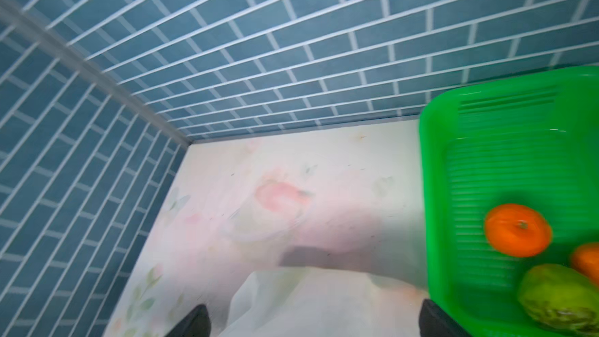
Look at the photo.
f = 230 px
In 3D, how far are the fingertips from the yellow-green fruit? Reply in plain English. -> roughly 343 mm
